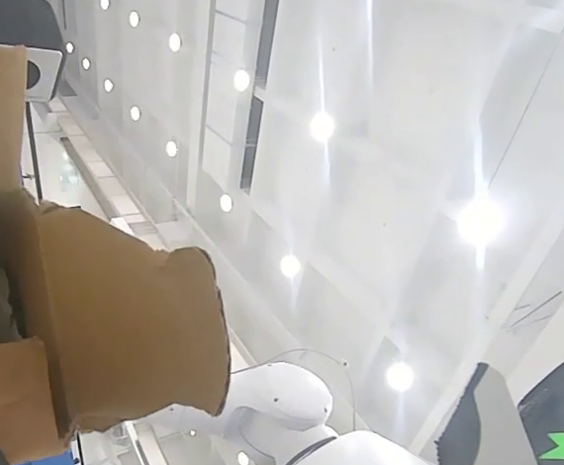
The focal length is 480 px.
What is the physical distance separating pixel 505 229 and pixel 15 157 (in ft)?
15.453

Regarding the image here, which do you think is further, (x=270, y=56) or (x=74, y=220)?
(x=270, y=56)

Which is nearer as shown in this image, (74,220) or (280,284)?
(74,220)

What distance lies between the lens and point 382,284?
5219 mm

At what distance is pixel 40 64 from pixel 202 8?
266.43 inches

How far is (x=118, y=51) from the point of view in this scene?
7866 mm

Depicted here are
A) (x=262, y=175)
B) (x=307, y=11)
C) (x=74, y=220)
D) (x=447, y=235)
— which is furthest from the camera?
(x=262, y=175)

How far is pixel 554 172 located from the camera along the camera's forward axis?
4097mm

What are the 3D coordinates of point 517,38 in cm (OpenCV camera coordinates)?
(179.2, -146.3, 418.5)

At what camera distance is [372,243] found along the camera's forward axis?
5.256 meters

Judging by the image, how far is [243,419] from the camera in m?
0.603

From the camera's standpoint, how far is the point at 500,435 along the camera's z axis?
3.77 inches

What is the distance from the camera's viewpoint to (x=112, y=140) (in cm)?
824.8

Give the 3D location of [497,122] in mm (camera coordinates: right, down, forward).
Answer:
(1760, -880, 4367)

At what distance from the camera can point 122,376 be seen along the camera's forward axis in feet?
0.364

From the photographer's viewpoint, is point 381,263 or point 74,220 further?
point 381,263

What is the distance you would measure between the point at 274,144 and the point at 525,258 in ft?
10.110

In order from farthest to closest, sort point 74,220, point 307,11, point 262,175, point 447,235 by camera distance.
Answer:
point 262,175 → point 307,11 → point 447,235 → point 74,220

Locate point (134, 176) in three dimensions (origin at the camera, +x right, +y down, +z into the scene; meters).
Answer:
(-2.435, -0.932, 7.976)

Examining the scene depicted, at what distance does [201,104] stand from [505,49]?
12.462 feet

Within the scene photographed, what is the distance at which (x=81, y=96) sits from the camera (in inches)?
339.24

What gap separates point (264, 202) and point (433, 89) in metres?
2.415

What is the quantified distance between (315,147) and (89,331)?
18.452 ft
